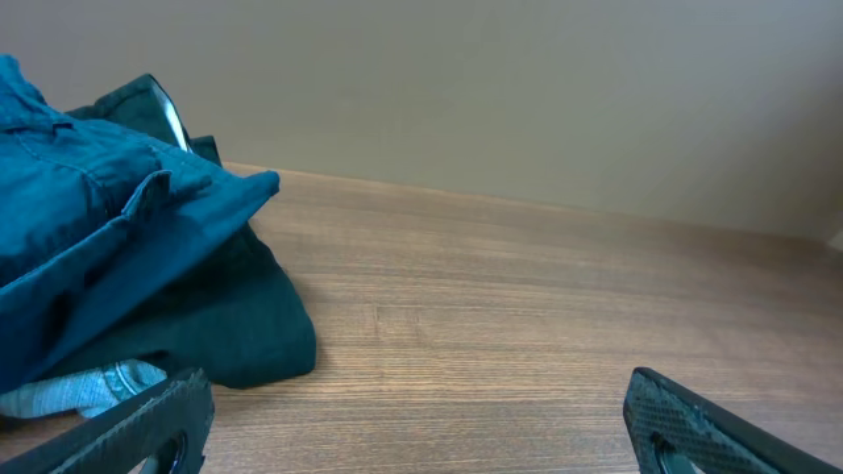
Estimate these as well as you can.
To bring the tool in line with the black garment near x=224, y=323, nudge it left.
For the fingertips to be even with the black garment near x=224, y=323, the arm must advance 14.2 centimeters.
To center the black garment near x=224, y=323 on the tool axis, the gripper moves 12.2 centimeters left and 9.1 centimeters down.
